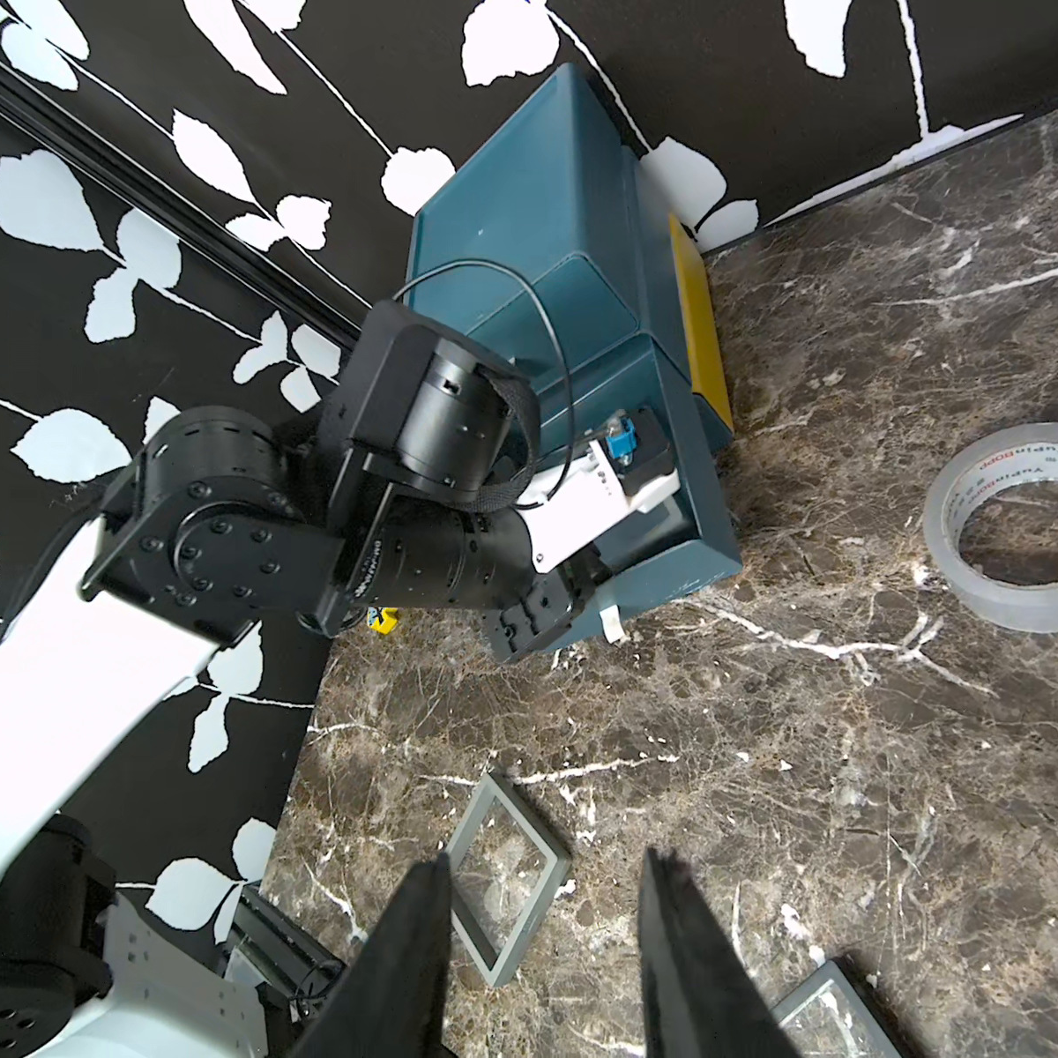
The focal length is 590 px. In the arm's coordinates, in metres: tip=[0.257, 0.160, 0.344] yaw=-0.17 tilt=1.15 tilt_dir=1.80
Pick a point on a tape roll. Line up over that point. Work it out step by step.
Tape roll: at (1041, 596)
Spot straight below the gripper: (950, 913)
Error right in the image ~ 0.087 m
Error up in the image ~ 0.128 m
Image right, in the arm's axes = (cos(yaw), sin(yaw)) = (cos(-0.17), sin(-0.17)) = (0.986, -0.169)
Image up, in the arm's axes = (-sin(yaw), cos(yaw)) = (0.169, 0.986)
Move = error right * image right + error up * image up = 0.087 * (0.986, -0.169) + 0.128 * (0.169, 0.986) = (0.107, 0.112) m
Goal = tip + move = (0.257, 0.160) + (0.107, 0.112) = (0.364, 0.272) m
Length of the move = sqrt(0.107**2 + 0.112**2) = 0.155 m
Already lined up (within 0.02 m)? 0.155 >= 0.02, so no
